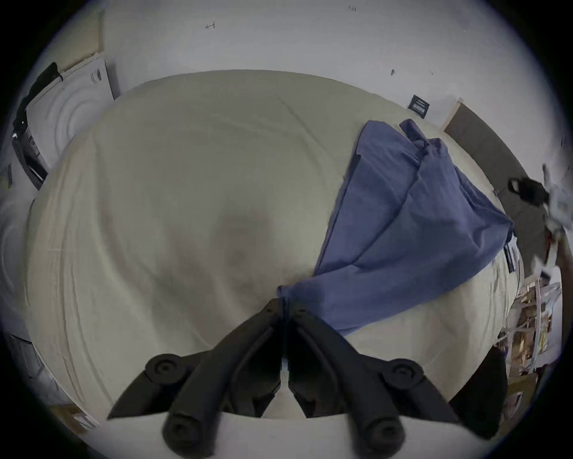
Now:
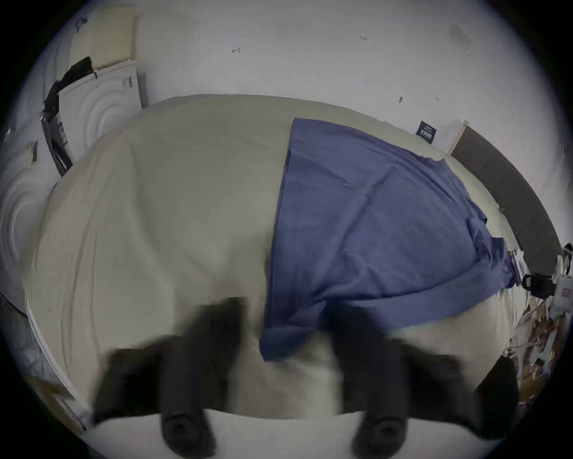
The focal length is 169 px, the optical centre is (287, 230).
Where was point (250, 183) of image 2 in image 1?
[213, 184]
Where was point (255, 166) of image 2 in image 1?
[219, 160]
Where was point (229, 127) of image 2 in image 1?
[197, 113]
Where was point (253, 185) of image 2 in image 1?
[216, 186]
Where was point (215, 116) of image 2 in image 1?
[185, 100]
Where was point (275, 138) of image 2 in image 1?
[246, 122]
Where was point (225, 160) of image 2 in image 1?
[188, 156]
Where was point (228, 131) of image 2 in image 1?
[196, 117]
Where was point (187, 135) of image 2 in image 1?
[153, 128]
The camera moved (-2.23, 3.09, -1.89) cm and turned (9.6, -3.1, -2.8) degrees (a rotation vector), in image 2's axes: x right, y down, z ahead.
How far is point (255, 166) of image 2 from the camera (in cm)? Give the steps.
Match in image 1: (219, 160)
Lens distortion: too large to triangulate
Depth ≈ 20.9 cm
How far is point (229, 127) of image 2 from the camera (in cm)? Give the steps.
Match in image 1: (197, 113)
Lens distortion: too large to triangulate
Depth ≈ 29.5 cm
